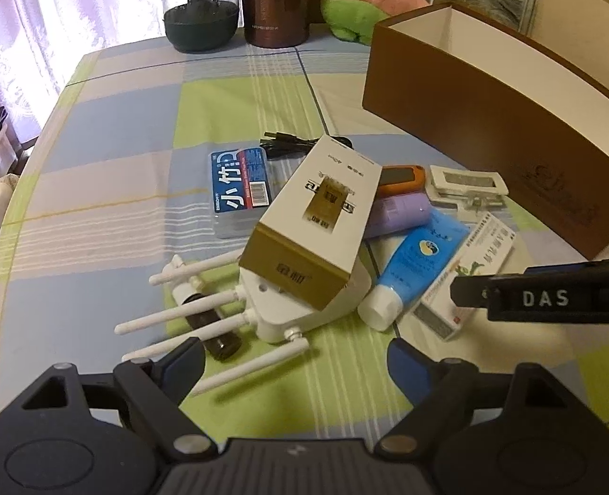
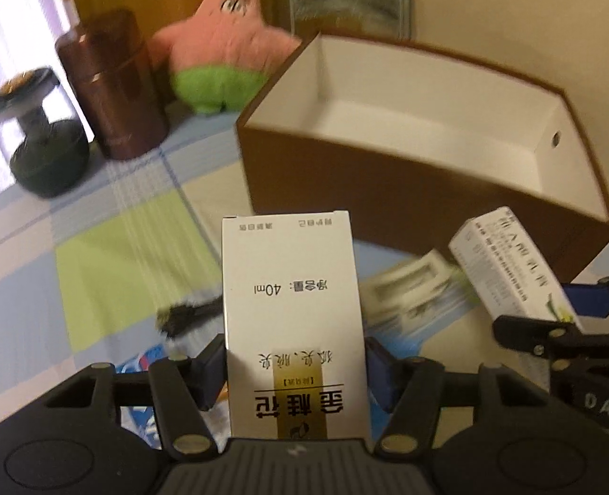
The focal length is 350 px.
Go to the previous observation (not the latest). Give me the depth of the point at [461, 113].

32.5 centimetres

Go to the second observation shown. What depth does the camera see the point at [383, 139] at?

43.6 centimetres

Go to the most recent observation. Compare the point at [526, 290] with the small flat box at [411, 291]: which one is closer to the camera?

the point at [526, 290]

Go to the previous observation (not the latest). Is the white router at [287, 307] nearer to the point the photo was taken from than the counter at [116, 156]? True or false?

true

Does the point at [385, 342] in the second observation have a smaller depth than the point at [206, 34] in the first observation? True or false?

true

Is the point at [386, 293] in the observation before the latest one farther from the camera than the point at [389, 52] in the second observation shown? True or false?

false

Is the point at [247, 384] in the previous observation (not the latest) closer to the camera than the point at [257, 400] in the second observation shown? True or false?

false

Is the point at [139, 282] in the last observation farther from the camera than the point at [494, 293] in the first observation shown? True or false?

true

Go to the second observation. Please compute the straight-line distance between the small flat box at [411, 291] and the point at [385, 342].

4.8 centimetres

